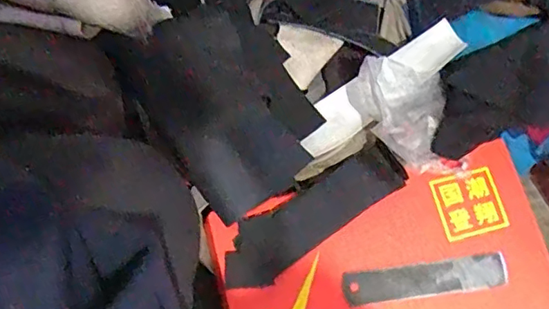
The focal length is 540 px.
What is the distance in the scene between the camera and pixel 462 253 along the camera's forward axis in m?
0.531

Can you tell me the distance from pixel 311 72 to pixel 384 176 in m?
0.139

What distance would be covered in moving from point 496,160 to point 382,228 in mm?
143

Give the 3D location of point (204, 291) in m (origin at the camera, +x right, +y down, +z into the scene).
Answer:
(-0.075, 0.147, 0.580)

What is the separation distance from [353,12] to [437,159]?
18.2cm

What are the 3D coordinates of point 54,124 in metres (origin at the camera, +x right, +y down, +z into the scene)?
(-0.201, -0.027, 0.499)

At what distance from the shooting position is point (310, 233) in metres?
0.534

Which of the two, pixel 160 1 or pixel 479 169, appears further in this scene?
pixel 160 1

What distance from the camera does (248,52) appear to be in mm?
573

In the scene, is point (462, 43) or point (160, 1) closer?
point (462, 43)

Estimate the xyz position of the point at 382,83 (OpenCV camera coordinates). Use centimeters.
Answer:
(9.8, -6.5, 49.5)

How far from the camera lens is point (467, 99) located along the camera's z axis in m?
0.523

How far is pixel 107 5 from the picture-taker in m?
0.512

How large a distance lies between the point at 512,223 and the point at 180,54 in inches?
14.72

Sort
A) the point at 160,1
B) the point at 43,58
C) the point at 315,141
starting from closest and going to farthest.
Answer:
the point at 43,58, the point at 315,141, the point at 160,1

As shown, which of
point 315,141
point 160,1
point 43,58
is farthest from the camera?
point 160,1

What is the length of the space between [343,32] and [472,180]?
0.207 meters

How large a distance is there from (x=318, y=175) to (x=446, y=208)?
0.433 feet

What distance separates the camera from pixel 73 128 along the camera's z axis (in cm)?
50.4

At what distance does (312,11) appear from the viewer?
0.602 meters

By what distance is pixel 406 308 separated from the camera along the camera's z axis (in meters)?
0.520

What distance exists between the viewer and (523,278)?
1.723ft
